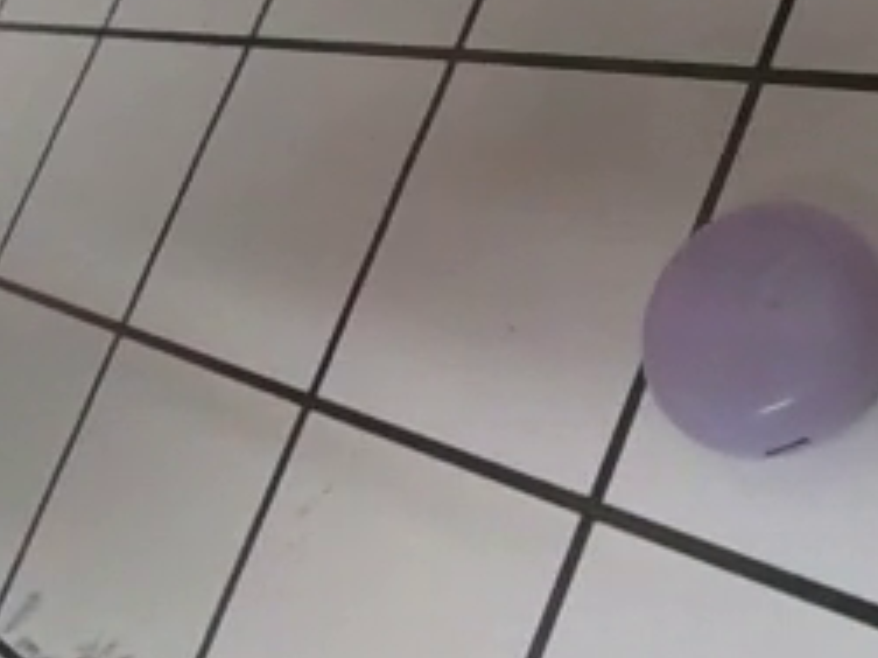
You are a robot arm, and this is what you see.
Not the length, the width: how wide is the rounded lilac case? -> Best guess: 1.9 inches.
